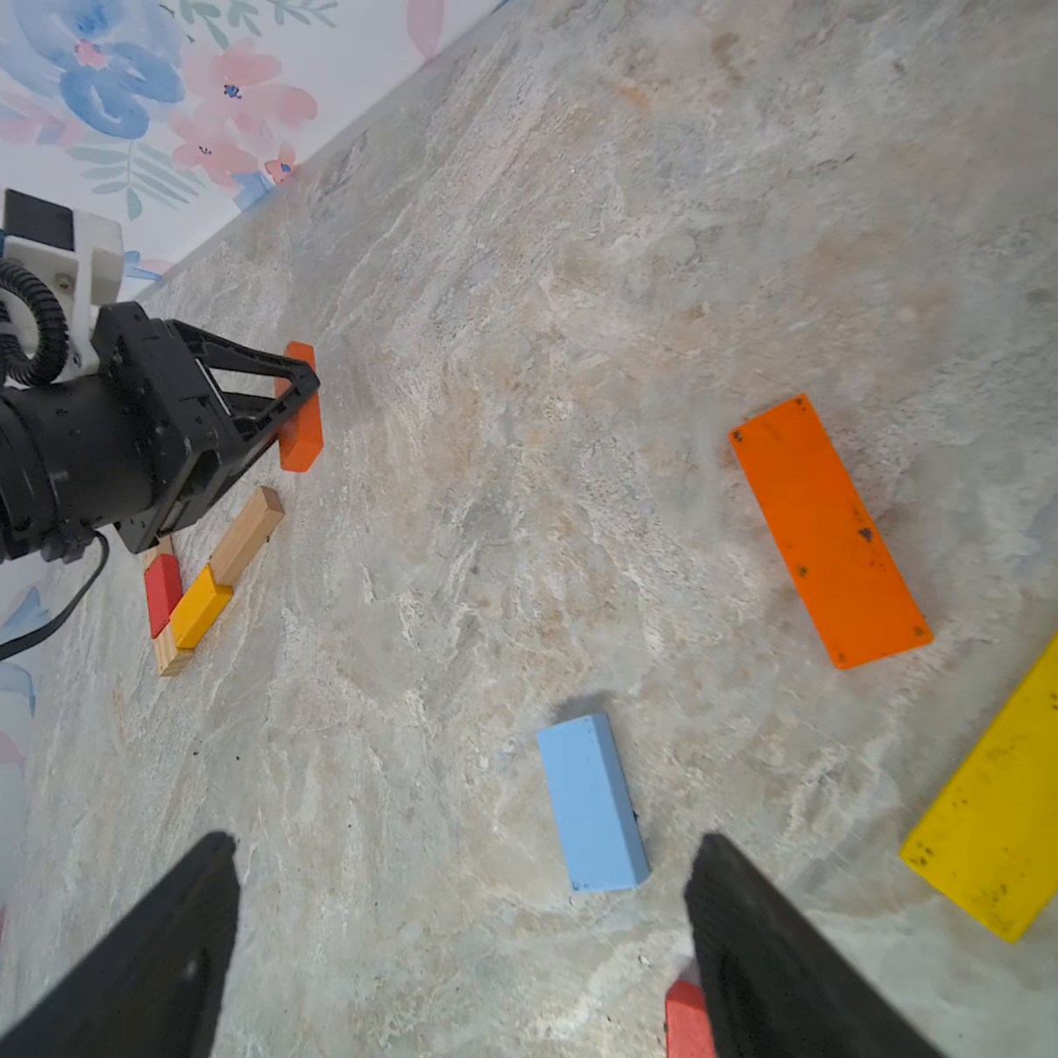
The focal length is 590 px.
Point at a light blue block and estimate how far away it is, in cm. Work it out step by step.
Position in the image: (579, 755)
Endpoints: (555, 816), (629, 796)
Span in the image = sqrt((629 - 555)^2 + (816 - 796)^2) = 77 px
Physical span: about 3.2 cm
Distance from the camera = focal length * physical span / span in the image = 590 * 3.2 / 77 = 24.5 cm
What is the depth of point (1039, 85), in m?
0.204
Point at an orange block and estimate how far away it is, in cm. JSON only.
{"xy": [868, 619], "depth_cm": 19.7}
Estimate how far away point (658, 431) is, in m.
0.266
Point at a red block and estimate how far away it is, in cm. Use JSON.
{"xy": [162, 578], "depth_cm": 48.3}
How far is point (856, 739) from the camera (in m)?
0.205
